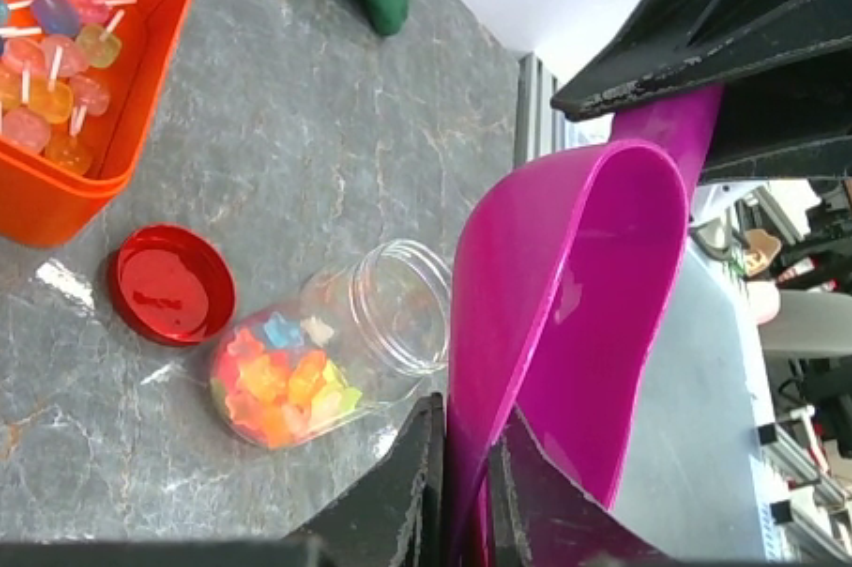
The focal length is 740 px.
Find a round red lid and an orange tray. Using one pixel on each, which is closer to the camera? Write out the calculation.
Round red lid: pixel (171, 282), depth ~ 38.4 cm
Orange tray: pixel (38, 205), depth ~ 31.0 cm
Compare the depths: 31.0 < 38.4
Closer: orange tray
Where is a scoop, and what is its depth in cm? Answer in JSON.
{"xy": [526, 305], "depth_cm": 12.6}
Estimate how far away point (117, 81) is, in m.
0.401
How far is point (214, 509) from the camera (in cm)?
35.8
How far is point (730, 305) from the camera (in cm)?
111.1
